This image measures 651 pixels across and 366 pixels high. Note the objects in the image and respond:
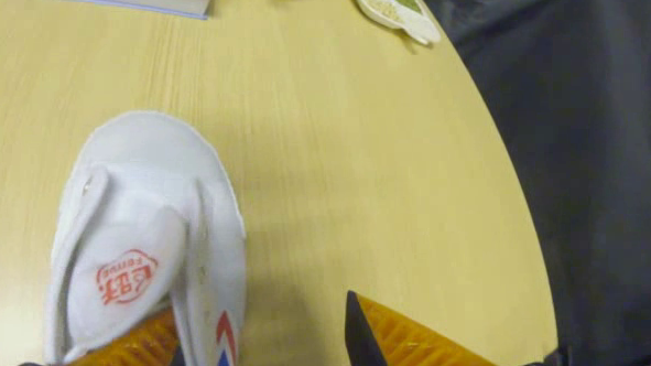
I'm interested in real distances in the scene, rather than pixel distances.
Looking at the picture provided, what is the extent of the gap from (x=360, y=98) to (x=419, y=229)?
0.151 m

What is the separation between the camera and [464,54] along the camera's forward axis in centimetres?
80.7

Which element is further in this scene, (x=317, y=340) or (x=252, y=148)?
(x=252, y=148)

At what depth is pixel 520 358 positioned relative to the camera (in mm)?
279

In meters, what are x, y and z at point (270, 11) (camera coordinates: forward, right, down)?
(0.332, -0.054, -0.203)

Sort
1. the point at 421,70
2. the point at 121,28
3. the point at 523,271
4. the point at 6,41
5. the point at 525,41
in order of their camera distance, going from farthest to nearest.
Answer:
the point at 525,41
the point at 421,70
the point at 523,271
the point at 121,28
the point at 6,41

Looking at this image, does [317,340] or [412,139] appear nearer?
[317,340]

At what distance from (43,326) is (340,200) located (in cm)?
20.7

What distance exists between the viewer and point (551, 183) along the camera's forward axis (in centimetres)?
73.2

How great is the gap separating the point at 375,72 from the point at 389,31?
0.132 meters

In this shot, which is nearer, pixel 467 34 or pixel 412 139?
pixel 412 139

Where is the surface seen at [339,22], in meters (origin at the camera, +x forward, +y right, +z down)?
(0.393, 0.020, -0.219)

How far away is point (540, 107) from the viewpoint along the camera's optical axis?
73.2 cm

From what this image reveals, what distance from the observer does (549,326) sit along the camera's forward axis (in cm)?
33.0

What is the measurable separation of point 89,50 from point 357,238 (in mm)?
245

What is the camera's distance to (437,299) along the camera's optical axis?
258 millimetres

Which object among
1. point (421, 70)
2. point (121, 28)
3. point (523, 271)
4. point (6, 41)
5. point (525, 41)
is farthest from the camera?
point (525, 41)

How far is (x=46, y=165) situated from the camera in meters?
0.154

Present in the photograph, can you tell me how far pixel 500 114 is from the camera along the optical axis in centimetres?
81.1

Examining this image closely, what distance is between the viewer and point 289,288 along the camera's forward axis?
20.0 centimetres

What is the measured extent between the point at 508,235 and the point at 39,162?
421mm

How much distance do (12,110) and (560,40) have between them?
962 mm

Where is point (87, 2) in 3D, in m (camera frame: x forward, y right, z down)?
(0.213, -0.192, -0.168)
